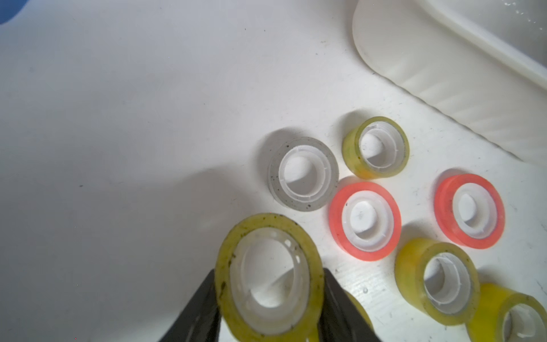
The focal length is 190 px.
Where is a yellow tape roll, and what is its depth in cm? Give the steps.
Pixel: (449, 302)
Endpoints: (419, 309), (459, 247)
Span in the image = √((459 − 419)² + (309 − 247)²) = 74 px
Physical span ≈ 4.9 cm
Distance from the camera = focal length × physical span ÷ span in the image = 190 × 4.9 ÷ 74 = 12.6 cm
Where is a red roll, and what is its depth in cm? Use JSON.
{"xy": [475, 232], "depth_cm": 15.0}
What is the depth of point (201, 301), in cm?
7.2
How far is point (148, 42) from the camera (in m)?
0.14
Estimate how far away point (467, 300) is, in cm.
12.8
